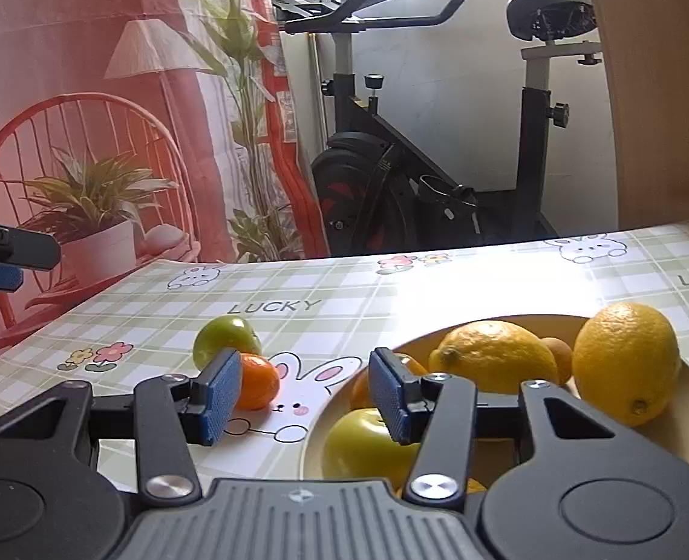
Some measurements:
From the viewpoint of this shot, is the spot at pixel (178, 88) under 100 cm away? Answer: Yes
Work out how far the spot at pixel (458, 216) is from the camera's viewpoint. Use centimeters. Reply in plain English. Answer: From the viewpoint of this photo, the spot at pixel (458, 216) is 89.8 cm away.
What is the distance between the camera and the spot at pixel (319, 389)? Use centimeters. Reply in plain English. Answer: The spot at pixel (319, 389) has a depth from the camera of 29.1 cm.
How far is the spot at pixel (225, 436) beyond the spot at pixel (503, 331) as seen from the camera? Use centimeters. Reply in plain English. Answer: Relative to the camera, the spot at pixel (225, 436) is deeper than the spot at pixel (503, 331) by 7.1 cm.
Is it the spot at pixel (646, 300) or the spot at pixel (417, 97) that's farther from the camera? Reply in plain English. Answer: In terms of distance to the camera, between the spot at pixel (646, 300) and the spot at pixel (417, 97) the larger belongs to the spot at pixel (417, 97).
